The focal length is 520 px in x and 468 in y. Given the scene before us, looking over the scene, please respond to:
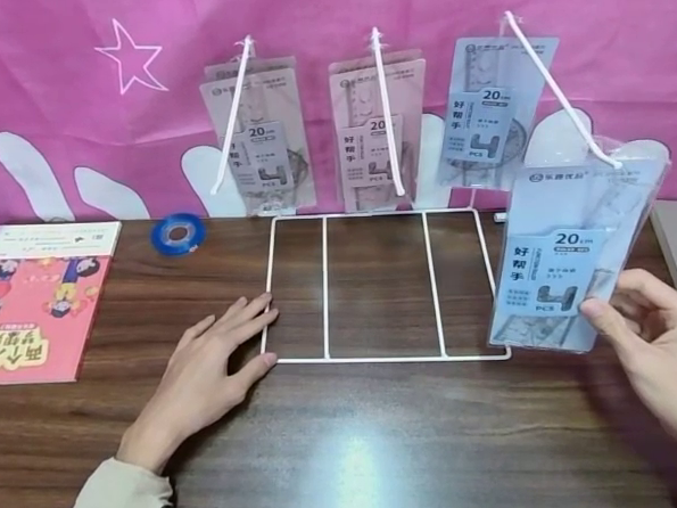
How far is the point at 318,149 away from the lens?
1.904 feet

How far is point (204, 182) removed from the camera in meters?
0.618

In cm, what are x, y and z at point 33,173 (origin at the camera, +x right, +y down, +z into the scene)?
(-36.7, -10.6, 60.4)

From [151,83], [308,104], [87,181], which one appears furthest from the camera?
[87,181]

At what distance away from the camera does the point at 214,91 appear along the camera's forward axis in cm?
43.2

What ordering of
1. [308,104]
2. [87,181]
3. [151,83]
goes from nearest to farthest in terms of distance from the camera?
[151,83] < [308,104] < [87,181]

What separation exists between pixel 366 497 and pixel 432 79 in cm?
42.9

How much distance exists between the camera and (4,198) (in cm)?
63.8

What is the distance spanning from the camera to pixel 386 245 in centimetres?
64.2

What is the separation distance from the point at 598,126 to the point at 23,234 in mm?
704

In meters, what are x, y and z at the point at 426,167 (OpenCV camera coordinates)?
(0.101, -0.111, 0.605)

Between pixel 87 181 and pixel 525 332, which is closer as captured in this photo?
pixel 525 332

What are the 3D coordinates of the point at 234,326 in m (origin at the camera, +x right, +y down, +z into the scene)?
(-0.107, 0.082, 0.544)

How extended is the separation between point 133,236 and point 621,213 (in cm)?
54.8

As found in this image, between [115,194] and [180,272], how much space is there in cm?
13.6

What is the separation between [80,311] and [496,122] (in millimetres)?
511

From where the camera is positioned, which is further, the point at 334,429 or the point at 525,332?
the point at 334,429

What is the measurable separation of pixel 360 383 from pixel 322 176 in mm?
259

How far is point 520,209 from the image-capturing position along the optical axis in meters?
0.363

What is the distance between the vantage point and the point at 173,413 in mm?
468

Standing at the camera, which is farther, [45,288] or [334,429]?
[45,288]

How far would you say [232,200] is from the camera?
2.127ft

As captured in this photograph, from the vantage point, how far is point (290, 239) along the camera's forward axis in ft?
2.152
